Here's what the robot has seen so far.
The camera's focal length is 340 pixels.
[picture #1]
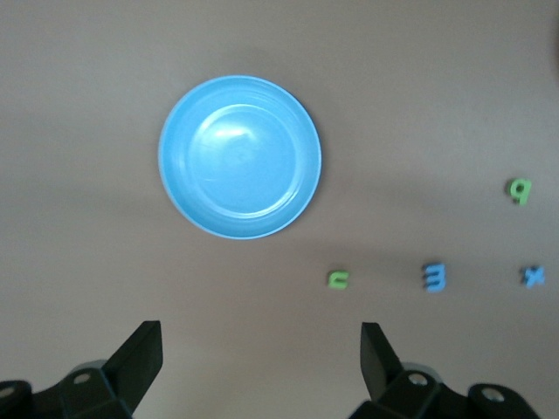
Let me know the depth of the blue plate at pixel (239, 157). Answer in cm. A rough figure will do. 43 centimetres.
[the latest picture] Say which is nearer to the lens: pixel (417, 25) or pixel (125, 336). Pixel (417, 25).
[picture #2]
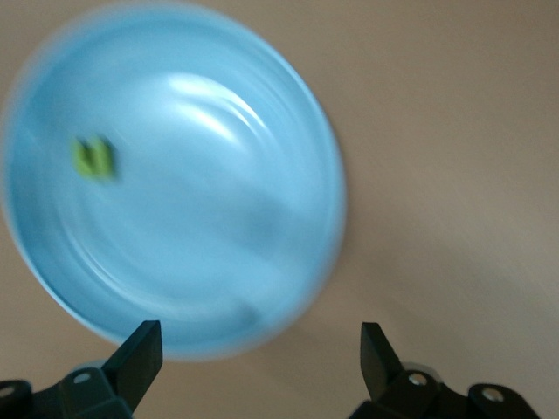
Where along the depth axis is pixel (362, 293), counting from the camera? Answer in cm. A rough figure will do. 22 centimetres.
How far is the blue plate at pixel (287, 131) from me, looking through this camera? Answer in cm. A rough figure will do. 19 centimetres.
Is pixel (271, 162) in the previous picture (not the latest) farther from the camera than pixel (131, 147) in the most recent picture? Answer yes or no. Yes.
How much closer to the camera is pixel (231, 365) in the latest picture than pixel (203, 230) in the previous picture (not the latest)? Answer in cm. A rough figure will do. 22 centimetres.
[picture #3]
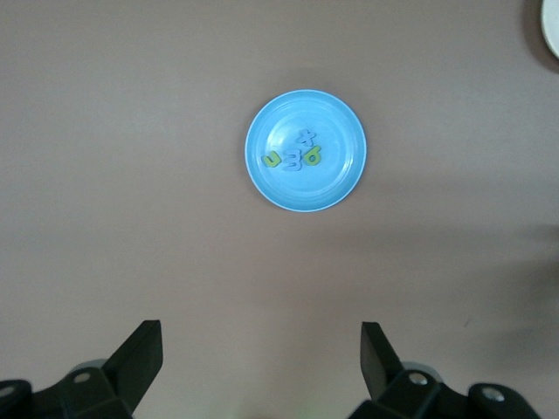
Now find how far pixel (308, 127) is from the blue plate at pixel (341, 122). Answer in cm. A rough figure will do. 5 centimetres.
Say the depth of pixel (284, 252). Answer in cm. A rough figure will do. 62 centimetres.
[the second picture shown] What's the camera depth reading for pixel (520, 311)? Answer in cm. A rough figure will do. 21 centimetres.
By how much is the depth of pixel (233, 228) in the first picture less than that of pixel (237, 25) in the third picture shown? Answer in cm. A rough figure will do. 11 centimetres.
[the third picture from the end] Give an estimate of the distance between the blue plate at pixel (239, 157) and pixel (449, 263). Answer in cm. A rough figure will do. 32 centimetres.
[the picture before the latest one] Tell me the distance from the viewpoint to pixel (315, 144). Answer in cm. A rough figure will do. 19 centimetres.
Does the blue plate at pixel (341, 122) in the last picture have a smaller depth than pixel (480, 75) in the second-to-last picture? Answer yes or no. No.
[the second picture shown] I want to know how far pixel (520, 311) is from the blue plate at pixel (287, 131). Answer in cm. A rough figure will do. 19 centimetres.
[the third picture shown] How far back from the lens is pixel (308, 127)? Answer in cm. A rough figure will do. 57 centimetres.
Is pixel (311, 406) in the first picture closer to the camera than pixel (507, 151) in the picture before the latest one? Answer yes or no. No.
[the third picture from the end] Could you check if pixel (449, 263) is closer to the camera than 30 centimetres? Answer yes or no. No.
